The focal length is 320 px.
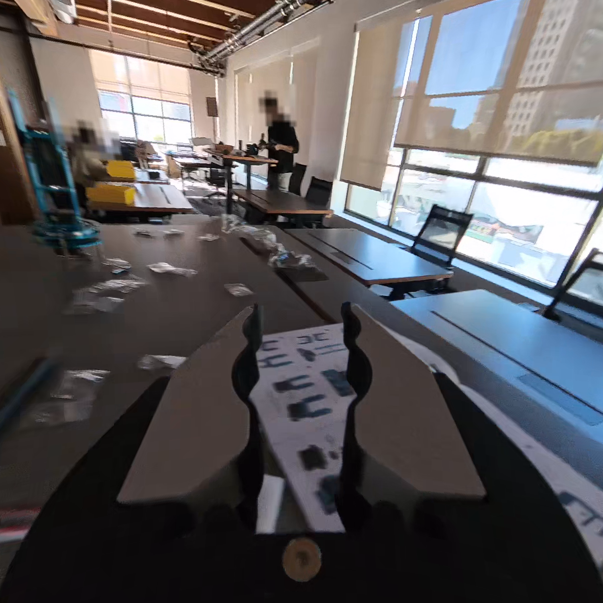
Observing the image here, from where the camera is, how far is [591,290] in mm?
1850

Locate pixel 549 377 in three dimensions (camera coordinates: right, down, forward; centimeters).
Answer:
(94.9, 29.6, 118.7)

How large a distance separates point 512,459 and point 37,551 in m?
0.091

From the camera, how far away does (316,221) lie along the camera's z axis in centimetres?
363.1

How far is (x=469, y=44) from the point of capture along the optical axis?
3632 mm

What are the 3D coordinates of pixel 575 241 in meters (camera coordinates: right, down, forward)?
(2.433, -0.515, 2.885)

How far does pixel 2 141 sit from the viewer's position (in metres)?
3.053

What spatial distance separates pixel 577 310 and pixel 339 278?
1885 mm

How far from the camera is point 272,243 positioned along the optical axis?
959 millimetres

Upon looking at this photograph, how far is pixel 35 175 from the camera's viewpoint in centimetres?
63.2

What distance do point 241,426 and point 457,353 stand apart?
0.522 metres

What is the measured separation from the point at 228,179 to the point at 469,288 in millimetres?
3762

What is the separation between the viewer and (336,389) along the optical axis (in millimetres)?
385

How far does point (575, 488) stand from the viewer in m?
0.297

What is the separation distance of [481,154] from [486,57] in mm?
895

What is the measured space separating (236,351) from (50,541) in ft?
0.195

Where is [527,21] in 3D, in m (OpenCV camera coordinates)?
(2.042, -2.482, 3.144)

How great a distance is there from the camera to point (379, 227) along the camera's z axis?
5.097m
